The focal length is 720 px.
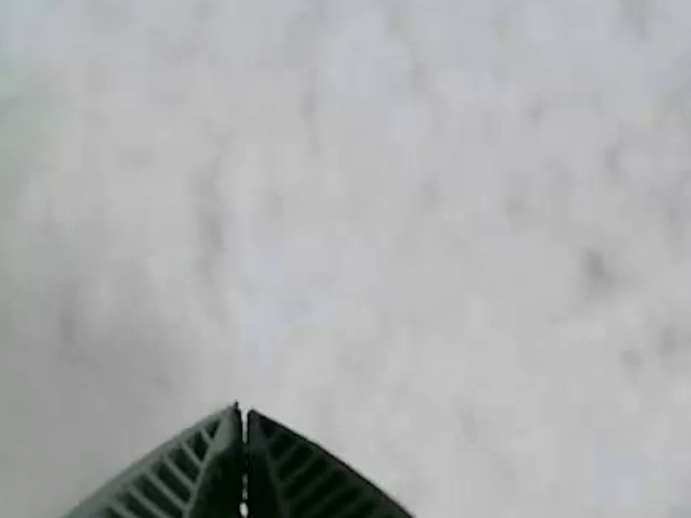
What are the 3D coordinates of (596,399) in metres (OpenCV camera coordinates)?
(0.056, 0.031, 0.166)

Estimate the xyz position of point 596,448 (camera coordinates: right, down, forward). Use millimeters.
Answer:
(56, 42, 165)

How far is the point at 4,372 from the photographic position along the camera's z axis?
0.528 ft

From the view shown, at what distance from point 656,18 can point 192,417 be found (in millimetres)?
140

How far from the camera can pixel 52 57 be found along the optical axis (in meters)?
0.171

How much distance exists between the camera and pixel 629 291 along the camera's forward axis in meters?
0.169

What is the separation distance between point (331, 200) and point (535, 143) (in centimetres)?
4.8

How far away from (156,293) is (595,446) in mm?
105

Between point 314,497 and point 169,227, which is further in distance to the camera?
point 169,227

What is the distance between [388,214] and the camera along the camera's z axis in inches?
6.67

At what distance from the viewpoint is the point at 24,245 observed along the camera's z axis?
0.165 metres

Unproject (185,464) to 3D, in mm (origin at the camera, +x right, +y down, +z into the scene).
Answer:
(-25, 31, 109)

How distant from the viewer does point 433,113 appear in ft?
0.566

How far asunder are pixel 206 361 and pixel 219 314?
1.1 cm

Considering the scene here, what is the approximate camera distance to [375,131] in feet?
0.563

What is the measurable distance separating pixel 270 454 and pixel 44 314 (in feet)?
0.259

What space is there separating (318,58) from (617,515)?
0.403ft

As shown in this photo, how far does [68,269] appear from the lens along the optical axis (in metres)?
0.165

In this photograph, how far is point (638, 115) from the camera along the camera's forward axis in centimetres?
17.4

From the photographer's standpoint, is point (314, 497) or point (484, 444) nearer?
point (314, 497)

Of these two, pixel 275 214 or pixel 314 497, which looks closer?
pixel 314 497
